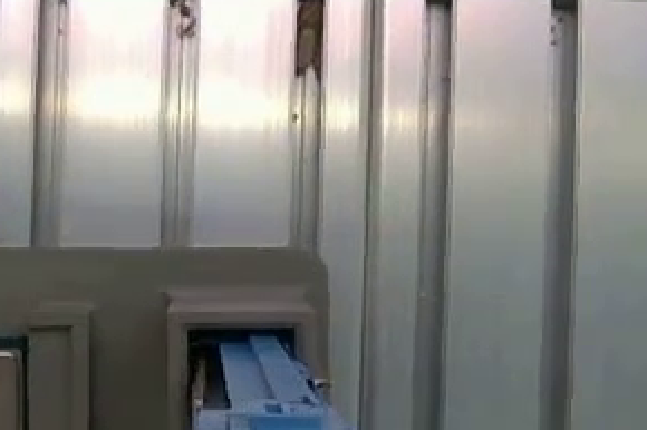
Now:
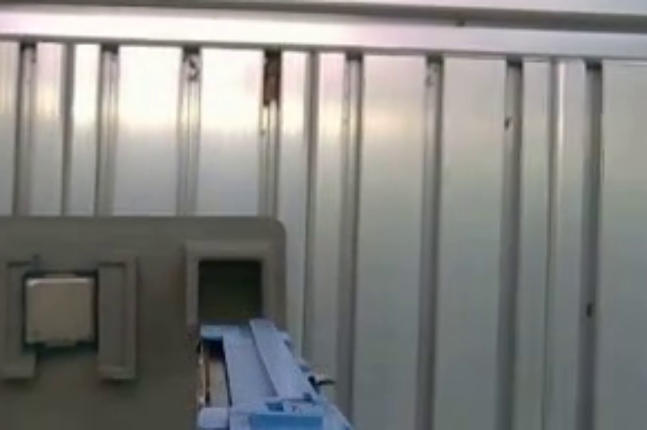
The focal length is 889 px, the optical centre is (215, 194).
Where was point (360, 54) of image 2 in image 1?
out of view
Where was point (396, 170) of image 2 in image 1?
[505, 173]
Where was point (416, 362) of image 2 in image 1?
out of view
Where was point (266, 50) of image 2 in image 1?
out of view
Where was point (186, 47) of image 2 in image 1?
out of view
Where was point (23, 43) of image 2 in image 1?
out of view
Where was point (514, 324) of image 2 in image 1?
out of view
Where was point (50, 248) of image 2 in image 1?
out of view
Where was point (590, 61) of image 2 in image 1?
out of view
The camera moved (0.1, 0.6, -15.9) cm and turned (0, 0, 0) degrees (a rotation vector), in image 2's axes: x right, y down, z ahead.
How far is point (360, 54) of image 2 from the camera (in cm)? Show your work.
In image 1: out of view, so can't triangulate
Estimated depth ≈ 43.7 cm
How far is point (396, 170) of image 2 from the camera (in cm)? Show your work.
In image 1: (505, 173)
Lens distortion: small
Corrected for the turn = (505, 173) rotated by (0, 0, 0) degrees = (505, 173)
Shift in x = 505 - 396 = 109 px
Pixels from centre = 505 - 215 = 290 px
Depth = (focal length * move right - pixels from centre * move ahead) / shift = (889 * 0.1 - 290 * (-15.9)) / 109 = (88.9 - (-4611)) / 109 = 4699.9 / 109 = 43.1 cm
